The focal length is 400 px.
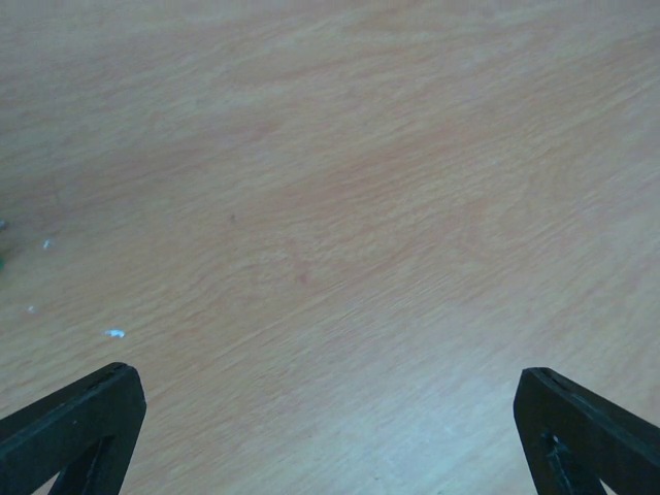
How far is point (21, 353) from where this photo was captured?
203 mm

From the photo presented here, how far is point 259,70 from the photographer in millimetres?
272

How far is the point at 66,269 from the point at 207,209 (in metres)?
0.082

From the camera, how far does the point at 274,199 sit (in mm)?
260

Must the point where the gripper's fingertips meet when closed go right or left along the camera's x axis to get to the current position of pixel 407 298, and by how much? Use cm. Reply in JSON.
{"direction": "right", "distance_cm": 5.5}

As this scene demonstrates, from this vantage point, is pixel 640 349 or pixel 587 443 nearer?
pixel 587 443

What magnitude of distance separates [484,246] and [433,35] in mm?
176

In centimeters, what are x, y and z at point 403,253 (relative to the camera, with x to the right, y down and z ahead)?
(5.4, 0.6, 28.2)

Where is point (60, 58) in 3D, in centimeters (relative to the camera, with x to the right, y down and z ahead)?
(-15.6, -10.9, 23.4)

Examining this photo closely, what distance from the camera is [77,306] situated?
21.5 cm

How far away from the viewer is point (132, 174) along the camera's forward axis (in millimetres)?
235

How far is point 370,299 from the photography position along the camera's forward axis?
268 mm

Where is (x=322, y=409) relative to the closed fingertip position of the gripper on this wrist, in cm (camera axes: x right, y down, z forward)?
(-0.3, 6.7, 15.0)

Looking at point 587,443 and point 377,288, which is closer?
point 587,443

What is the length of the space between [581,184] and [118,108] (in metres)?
0.363

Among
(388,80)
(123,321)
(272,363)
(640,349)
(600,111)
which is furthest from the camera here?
(600,111)

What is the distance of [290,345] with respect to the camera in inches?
9.70

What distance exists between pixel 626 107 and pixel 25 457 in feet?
1.619

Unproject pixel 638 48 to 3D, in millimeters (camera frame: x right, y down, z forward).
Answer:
(317, -198, 407)

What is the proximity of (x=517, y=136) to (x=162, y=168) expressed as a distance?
27.7cm

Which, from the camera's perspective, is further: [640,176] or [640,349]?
[640,176]

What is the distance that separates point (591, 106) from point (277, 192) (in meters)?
0.311

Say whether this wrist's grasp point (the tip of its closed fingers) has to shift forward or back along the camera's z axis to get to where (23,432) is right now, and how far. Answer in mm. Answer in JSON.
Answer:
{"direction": "back", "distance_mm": 34}

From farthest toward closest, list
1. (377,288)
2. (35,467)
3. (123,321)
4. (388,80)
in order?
(388,80) → (377,288) → (123,321) → (35,467)

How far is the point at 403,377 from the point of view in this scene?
0.266 m

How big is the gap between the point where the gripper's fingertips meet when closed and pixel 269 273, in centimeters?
16.0

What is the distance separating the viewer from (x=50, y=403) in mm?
70
